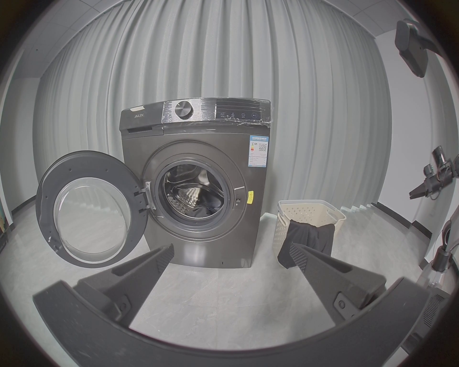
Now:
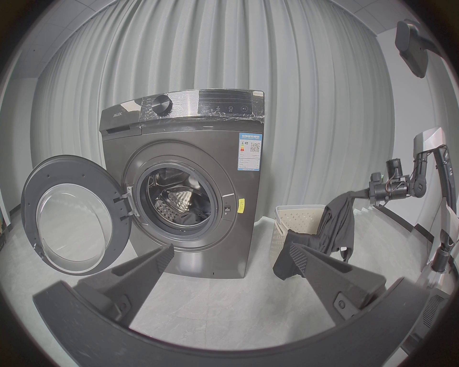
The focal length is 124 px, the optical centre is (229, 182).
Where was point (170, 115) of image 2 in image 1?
[191, 119]
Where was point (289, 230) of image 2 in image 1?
[291, 220]
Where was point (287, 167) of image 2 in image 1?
[288, 166]
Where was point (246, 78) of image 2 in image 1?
[250, 83]
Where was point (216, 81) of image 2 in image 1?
[222, 86]
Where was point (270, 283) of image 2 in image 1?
[274, 272]
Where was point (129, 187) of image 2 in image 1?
[147, 182]
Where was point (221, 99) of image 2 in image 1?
[236, 106]
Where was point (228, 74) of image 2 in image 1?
[234, 79]
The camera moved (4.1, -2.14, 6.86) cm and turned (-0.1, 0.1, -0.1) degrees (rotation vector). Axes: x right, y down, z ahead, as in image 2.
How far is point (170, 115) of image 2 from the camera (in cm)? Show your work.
Same point in image 1: (191, 119)
Lens distortion: too large to triangulate
Estimated depth: about 31.1 cm
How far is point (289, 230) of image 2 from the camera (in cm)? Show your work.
Same point in image 1: (291, 220)
Lens distortion: too large to triangulate
Estimated depth: about 47.6 cm
